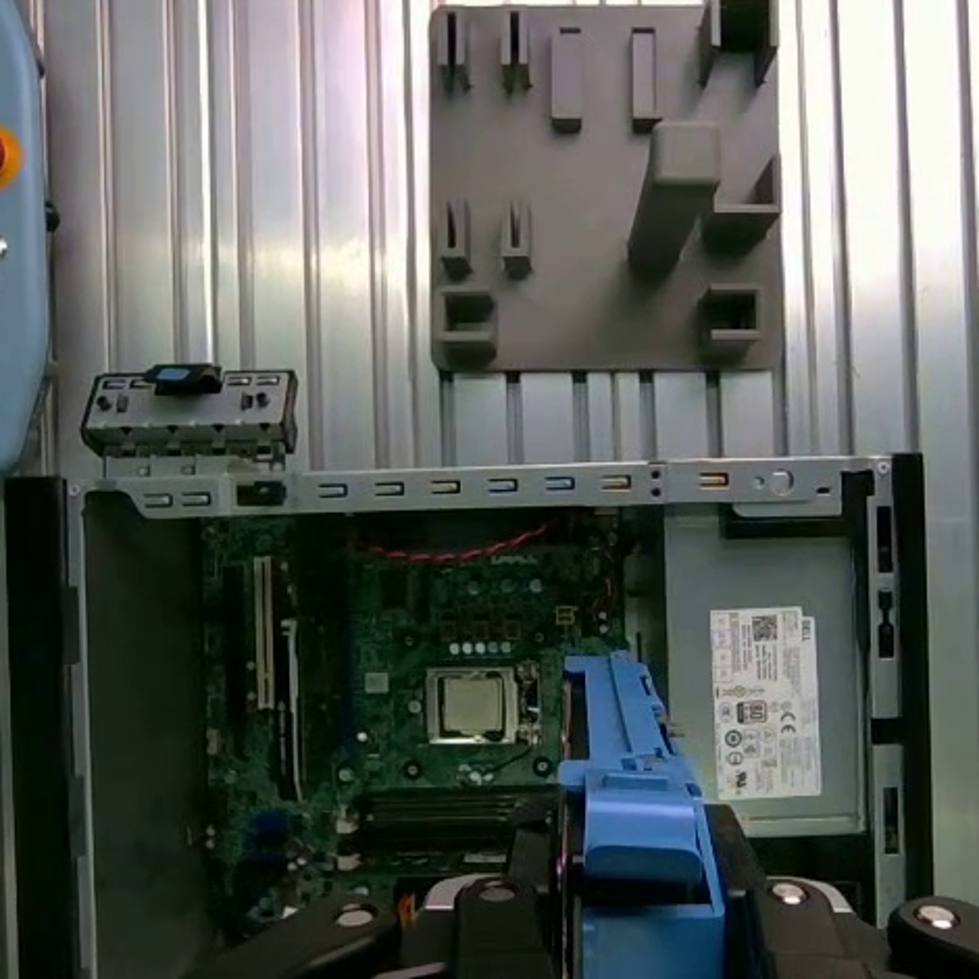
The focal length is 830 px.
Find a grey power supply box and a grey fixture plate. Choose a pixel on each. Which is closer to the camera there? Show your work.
Grey power supply box: at (765, 694), depth ≈ 33.4 cm
Grey fixture plate: at (609, 184), depth ≈ 48.3 cm
Depths: 33.4 < 48.3
Closer: grey power supply box
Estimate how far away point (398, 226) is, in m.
0.49
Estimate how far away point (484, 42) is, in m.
0.48
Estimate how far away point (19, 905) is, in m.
0.32
